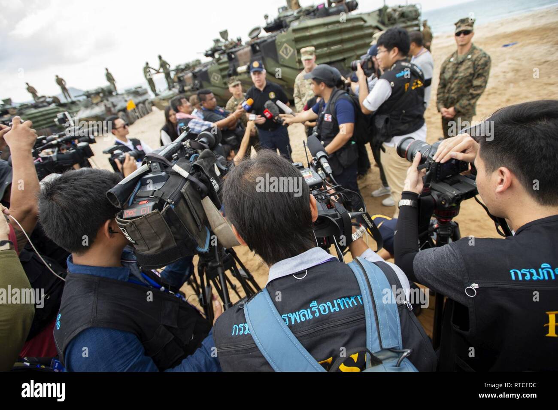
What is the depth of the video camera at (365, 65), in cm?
336.3
